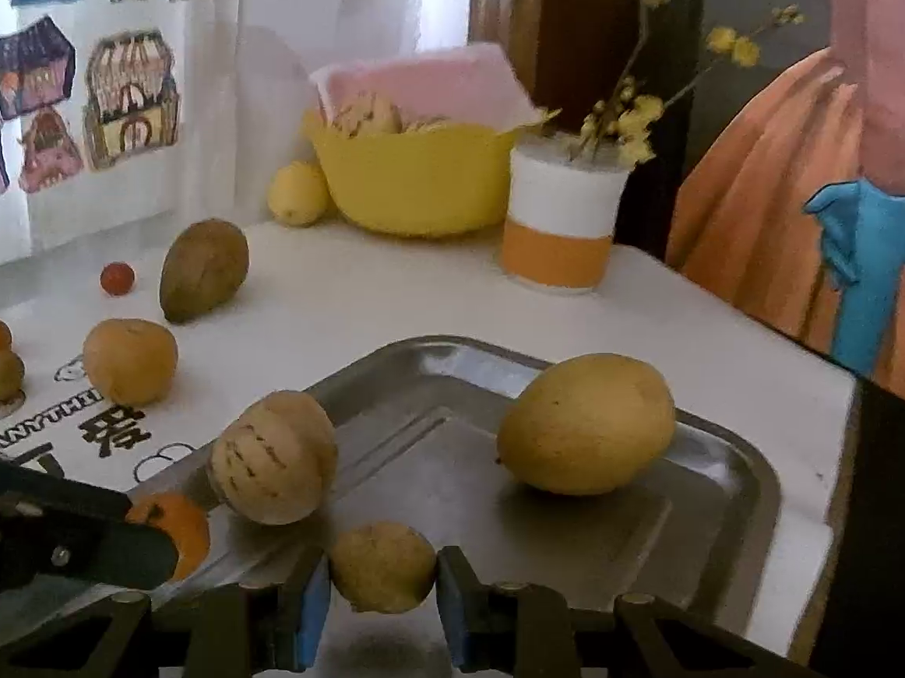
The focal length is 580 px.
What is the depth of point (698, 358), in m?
0.329
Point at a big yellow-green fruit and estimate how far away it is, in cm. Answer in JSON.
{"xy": [587, 423], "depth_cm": 19.3}
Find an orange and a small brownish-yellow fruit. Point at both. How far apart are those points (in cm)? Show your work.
Orange: at (178, 528), depth ≈ 16.6 cm
Small brownish-yellow fruit: at (382, 567), depth ≈ 13.1 cm
Difference in the image plane ≈ 6.1 cm
Depth difference = 16.6 - 13.1 = 3.5 cm
Total distance = √(difference in the image plane² + depth difference²) = √(6.1² + 3.5²) = 7.0 cm
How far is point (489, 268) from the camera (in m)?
0.417
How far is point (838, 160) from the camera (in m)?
0.431
